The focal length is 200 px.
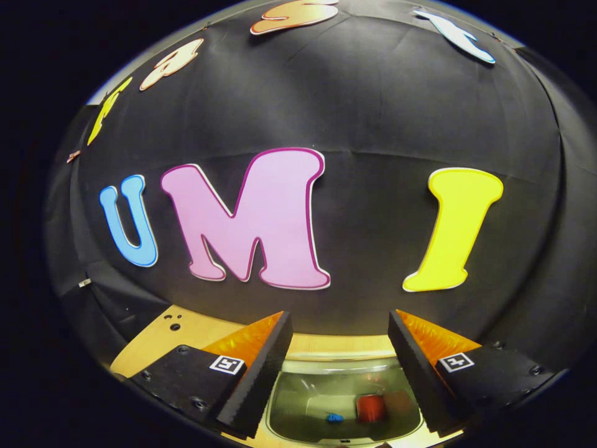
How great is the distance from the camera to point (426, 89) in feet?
0.657

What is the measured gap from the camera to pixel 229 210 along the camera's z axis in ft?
1.172

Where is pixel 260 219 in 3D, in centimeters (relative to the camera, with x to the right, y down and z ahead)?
(-6.9, -1.0, 35.3)

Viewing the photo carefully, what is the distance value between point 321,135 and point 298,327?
544 millimetres

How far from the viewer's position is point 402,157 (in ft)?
0.846

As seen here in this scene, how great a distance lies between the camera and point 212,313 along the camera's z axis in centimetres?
63.0

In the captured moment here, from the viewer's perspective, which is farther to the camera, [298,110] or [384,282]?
[384,282]

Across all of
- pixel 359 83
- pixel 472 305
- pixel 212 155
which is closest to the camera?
pixel 359 83

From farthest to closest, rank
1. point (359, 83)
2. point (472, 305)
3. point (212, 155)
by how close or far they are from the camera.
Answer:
point (472, 305) → point (212, 155) → point (359, 83)

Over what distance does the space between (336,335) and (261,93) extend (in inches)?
29.11

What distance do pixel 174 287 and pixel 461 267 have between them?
832 millimetres

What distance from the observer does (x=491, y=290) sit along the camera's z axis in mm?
315

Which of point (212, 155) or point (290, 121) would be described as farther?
point (212, 155)

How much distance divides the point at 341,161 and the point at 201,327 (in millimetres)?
850

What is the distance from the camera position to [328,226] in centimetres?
33.5

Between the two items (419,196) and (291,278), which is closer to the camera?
(419,196)

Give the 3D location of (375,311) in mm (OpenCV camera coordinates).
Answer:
(178, 241, 413)

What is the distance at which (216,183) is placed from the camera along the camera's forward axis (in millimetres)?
341

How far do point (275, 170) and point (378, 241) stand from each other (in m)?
0.221

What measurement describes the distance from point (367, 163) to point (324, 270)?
9.35 inches

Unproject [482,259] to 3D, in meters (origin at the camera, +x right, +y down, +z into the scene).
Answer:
(0.390, 0.085, 0.288)

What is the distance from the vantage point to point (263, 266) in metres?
0.402

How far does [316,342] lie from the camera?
0.541 m
